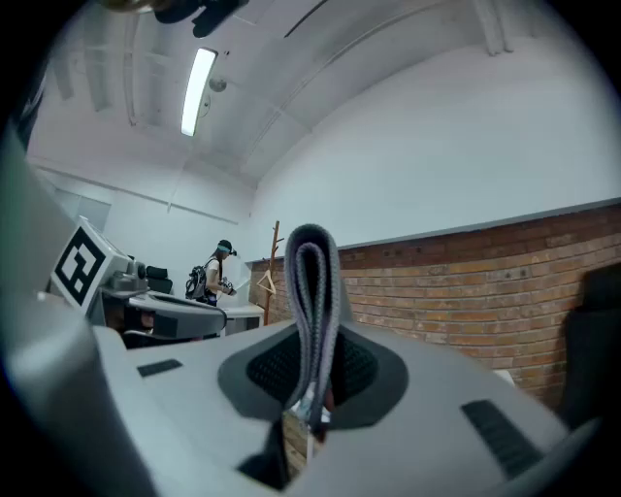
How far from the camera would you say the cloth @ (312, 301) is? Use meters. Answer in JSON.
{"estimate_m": 0.09}
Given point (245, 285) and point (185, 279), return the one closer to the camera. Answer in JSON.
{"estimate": "point (185, 279)"}
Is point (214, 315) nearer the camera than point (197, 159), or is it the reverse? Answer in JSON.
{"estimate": "point (214, 315)"}
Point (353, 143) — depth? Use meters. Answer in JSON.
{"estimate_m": 1.08}
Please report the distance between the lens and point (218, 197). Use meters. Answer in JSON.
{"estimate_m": 2.37}
